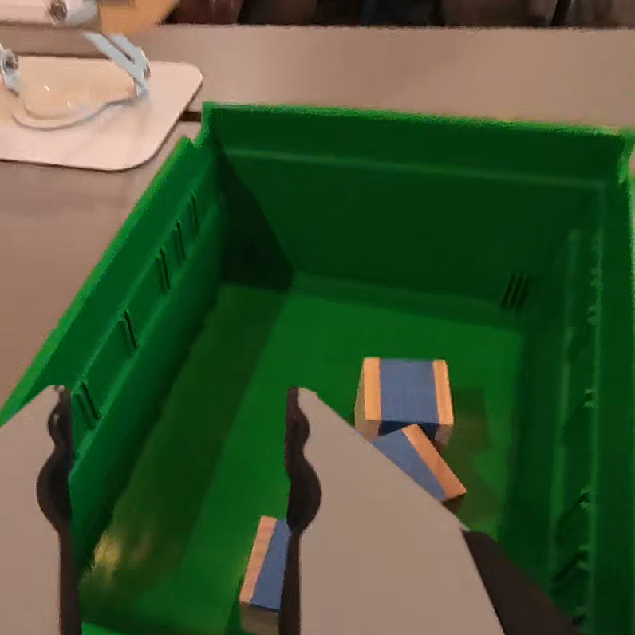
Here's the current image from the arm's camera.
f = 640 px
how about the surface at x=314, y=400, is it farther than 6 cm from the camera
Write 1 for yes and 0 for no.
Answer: 1
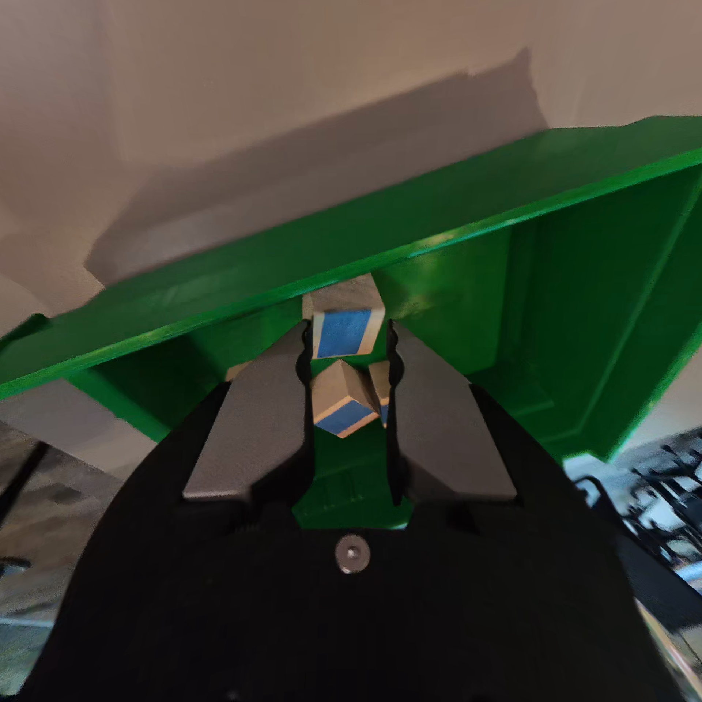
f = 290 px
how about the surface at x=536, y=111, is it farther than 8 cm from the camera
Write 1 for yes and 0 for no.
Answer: 1
